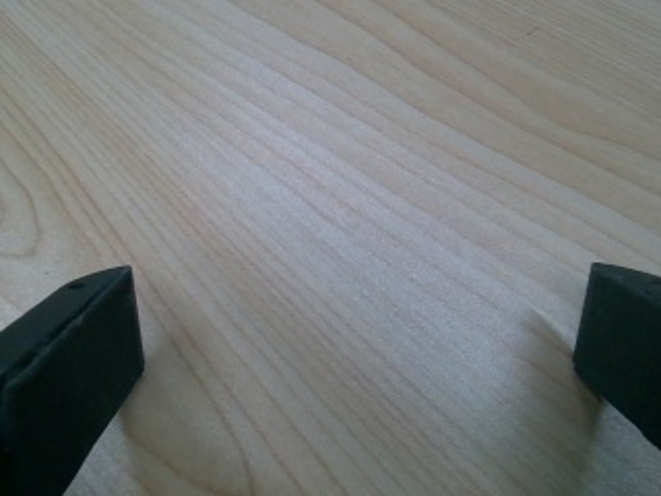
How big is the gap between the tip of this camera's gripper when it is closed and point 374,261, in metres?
0.017

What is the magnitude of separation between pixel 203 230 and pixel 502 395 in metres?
0.092

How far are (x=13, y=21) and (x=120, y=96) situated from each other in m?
0.064

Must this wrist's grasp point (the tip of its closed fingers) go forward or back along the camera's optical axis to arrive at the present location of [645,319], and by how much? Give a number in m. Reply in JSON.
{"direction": "back", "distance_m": 0.036}

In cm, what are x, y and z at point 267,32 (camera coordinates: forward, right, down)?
(17.1, -2.4, -8.3)

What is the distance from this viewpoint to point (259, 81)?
159 millimetres

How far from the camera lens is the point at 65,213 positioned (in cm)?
13.3

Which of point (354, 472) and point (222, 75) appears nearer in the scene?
point (354, 472)

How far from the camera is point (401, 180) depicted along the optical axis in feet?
0.461

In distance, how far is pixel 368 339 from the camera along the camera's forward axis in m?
0.117

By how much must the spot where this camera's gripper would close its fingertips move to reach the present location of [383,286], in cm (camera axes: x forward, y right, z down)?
(1.2, 1.0, 0.4)

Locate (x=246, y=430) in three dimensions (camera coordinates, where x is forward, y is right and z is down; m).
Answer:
(0.109, -0.021, 0.045)

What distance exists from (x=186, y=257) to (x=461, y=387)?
0.082 meters

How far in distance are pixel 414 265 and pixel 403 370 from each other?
30 millimetres

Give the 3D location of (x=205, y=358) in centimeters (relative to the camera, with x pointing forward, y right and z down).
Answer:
(11.5, -3.2, 2.9)

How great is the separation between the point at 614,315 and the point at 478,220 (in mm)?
56

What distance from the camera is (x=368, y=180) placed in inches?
5.52

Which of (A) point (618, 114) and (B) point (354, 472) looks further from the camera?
(A) point (618, 114)

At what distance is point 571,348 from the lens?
0.121m

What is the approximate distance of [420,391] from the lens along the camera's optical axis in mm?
112

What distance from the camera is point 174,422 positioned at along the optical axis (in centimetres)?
10.6

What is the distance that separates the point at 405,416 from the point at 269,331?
0.040 metres

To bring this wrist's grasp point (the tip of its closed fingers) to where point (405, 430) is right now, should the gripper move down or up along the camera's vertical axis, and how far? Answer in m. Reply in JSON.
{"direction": "down", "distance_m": 0.037}

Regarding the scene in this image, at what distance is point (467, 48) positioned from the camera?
0.170 m
